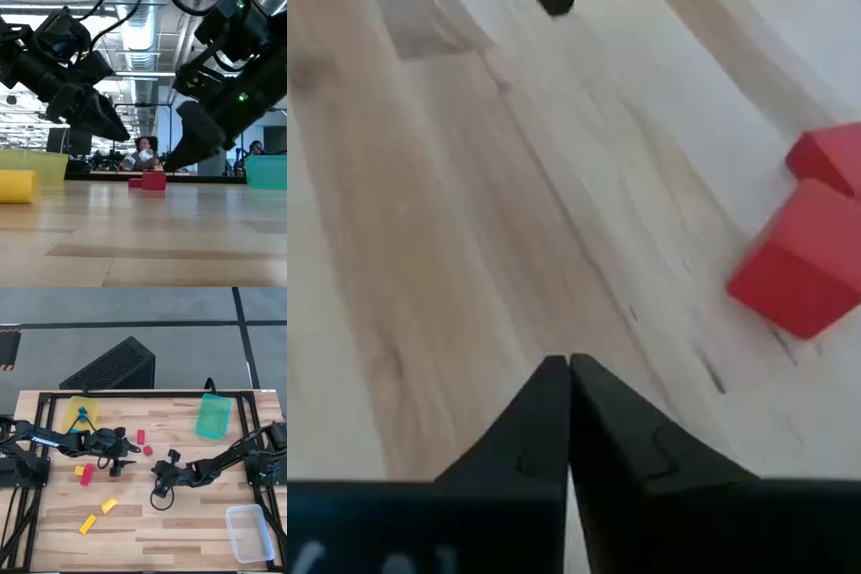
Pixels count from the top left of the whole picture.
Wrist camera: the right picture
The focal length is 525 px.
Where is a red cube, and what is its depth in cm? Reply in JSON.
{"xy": [814, 255], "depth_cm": 13.9}
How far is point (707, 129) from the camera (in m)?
0.20
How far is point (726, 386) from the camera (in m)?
0.15
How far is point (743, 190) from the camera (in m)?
0.19
